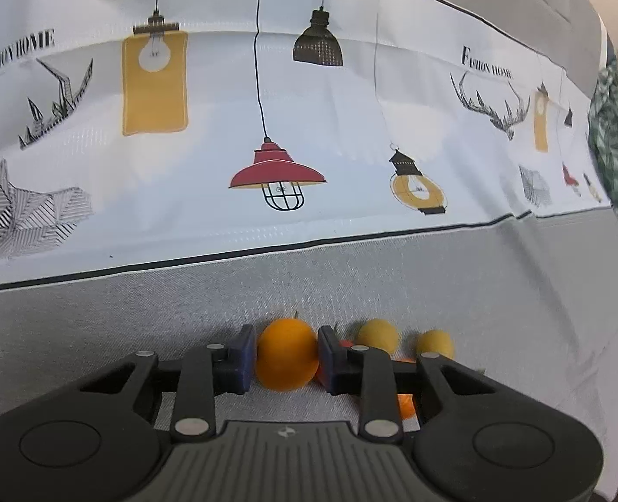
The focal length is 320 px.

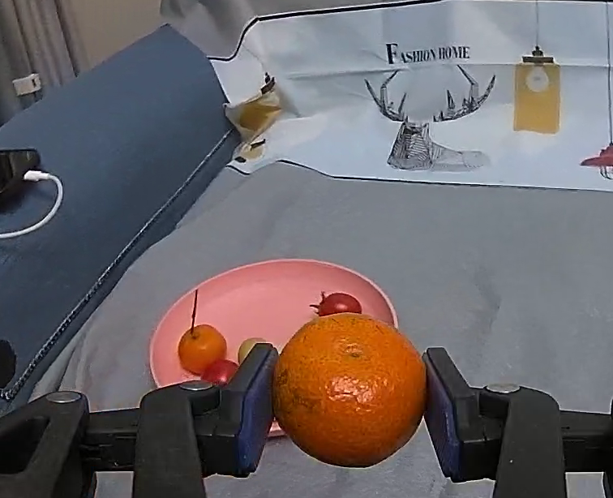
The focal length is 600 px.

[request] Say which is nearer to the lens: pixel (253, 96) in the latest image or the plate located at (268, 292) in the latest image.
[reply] The plate located at (268, 292) in the latest image.
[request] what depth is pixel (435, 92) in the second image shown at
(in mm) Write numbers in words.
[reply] Seven hundred eighty-two millimetres.
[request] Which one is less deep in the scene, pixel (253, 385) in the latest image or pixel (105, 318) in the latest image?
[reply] Pixel (253, 385) in the latest image.
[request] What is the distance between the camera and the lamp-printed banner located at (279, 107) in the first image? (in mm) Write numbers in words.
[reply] Two hundred eighty-eight millimetres.
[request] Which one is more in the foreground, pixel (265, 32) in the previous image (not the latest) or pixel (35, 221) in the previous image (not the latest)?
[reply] Pixel (35, 221) in the previous image (not the latest).
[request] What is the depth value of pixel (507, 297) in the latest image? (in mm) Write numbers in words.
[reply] Five hundred ten millimetres.
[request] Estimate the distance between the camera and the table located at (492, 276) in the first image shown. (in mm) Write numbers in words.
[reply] Two hundred seventy millimetres.
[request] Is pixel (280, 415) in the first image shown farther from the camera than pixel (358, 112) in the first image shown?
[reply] No.
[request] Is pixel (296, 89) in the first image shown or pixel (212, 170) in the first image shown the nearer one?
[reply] Pixel (212, 170) in the first image shown.
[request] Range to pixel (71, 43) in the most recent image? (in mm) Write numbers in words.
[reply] One thousand one hundred sixty-four millimetres.
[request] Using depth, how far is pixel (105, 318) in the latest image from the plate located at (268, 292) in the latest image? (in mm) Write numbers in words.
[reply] One hundred fifty-one millimetres.
